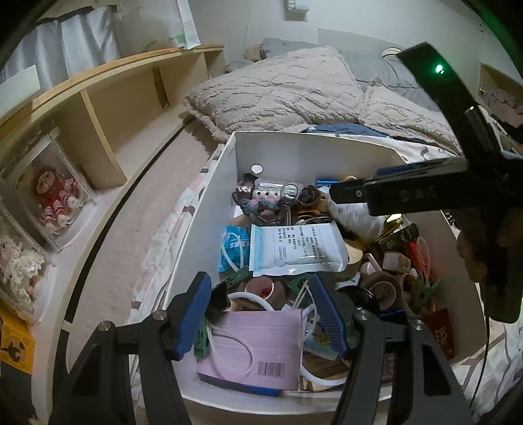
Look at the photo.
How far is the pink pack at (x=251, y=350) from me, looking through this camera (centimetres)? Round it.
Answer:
13 cm.
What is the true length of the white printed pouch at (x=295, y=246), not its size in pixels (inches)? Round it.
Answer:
4 in.
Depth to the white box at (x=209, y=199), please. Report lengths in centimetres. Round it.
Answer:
19 cm.
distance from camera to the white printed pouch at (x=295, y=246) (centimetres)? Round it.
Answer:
19 cm.
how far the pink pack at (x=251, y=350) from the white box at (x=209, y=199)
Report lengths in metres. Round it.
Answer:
0.14 m.
